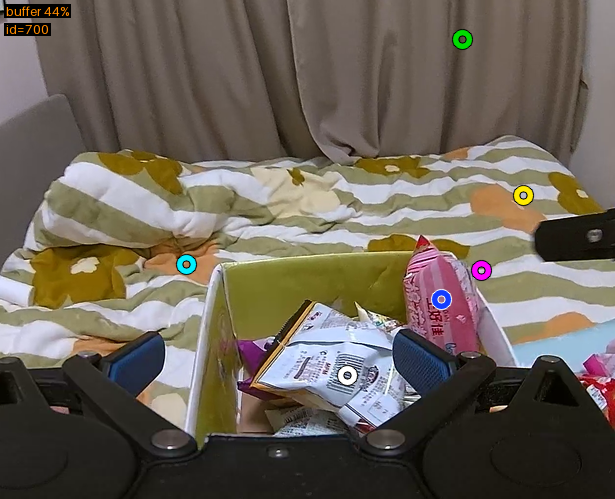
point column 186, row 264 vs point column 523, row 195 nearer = Point column 186, row 264.
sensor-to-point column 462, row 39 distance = 1098 millimeters.
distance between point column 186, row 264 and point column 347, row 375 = 684 millimeters.
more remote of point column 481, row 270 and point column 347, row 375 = Point column 481, row 270.
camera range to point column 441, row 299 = 284 millimeters.
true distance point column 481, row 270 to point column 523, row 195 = 444 millimeters.
